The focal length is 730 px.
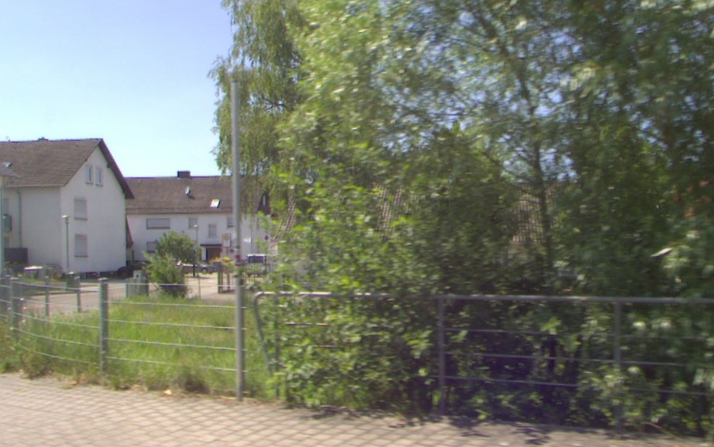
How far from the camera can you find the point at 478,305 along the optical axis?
251 inches

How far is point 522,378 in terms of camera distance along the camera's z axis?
266 inches

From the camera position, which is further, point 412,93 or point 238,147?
point 238,147

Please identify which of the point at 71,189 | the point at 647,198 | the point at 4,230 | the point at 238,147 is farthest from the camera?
the point at 71,189

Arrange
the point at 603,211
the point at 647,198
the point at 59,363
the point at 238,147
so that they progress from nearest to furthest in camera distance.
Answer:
the point at 603,211 < the point at 647,198 < the point at 59,363 < the point at 238,147

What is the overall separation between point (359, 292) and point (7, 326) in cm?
592

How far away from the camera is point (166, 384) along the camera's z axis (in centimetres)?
758

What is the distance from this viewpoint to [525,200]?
7.71 metres

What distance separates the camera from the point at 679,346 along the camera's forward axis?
5.60 m

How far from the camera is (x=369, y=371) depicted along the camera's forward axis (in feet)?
21.5

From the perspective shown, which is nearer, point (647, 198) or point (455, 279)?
point (455, 279)

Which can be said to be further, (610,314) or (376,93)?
(610,314)

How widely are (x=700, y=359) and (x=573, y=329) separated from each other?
1.09m

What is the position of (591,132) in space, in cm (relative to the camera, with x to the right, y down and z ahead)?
(187, -69, 583)

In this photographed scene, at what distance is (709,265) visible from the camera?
16.6 feet

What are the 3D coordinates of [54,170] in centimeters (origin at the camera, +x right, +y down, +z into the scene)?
(-2303, -381, 5693)

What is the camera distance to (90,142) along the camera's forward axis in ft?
198

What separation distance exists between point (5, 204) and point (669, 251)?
58349mm

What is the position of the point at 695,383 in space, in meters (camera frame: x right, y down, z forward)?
(2.64, 1.20, 5.58)

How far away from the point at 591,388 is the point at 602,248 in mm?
1084

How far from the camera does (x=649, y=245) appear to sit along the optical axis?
20.4ft

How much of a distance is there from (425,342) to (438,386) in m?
0.84

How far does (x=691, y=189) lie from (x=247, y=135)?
2080cm
